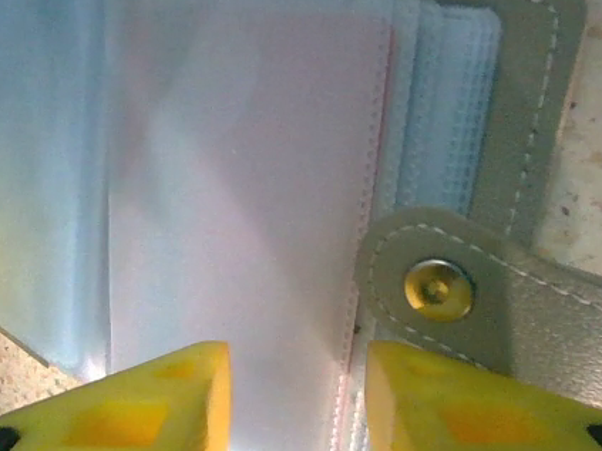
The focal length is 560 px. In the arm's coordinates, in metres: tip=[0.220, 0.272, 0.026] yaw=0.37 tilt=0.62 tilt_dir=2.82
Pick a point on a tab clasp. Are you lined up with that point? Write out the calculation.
Tab clasp: pixel (444, 289)
Where the gripper would land if it went straight down: (320, 351)
Gap right in the picture ≈ 0.022 m
Gap up in the picture ≈ 0.014 m
Picture right, in the arm's axes = (cos(yaw), sin(yaw)) = (cos(0.37), sin(0.37)) = (0.932, 0.362)
Picture up, in the arm's axes = (-sin(yaw), cos(yaw)) = (-0.362, 0.932)
Move = gap right × picture right + gap up × picture up = 0.022 × (0.932, 0.362) + 0.014 × (-0.362, 0.932) = (0.015, 0.021) m
Goal = tip + move = (0.220, 0.272) + (0.015, 0.021) = (0.235, 0.293) m
Distance to move = √(0.015² + 0.021²) = 0.026 m
Lined up (within 0.02 m)? 0.026 ≥ 0.02, so no
